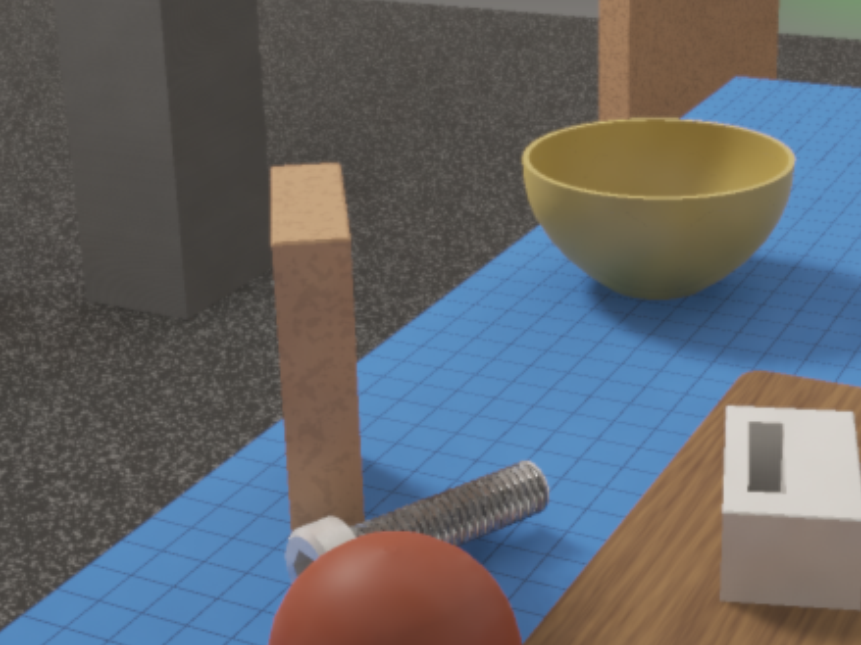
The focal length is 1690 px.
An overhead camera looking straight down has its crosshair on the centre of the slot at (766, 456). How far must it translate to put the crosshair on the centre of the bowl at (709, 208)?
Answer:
0.201 m
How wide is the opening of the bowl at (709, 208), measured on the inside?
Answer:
0.099 m
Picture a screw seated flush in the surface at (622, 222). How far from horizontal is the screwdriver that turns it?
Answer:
9°
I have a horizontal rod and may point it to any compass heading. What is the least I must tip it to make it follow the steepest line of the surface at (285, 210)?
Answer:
1°
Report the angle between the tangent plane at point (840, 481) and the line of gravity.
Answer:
90°
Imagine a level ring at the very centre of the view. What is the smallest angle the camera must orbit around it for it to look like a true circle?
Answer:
67°
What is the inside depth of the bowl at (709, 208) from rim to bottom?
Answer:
0.043 m
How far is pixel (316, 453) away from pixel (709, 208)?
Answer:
0.204 m
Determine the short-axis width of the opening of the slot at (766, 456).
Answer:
0.010 m
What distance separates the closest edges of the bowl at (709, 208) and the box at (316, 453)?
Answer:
0.127 m
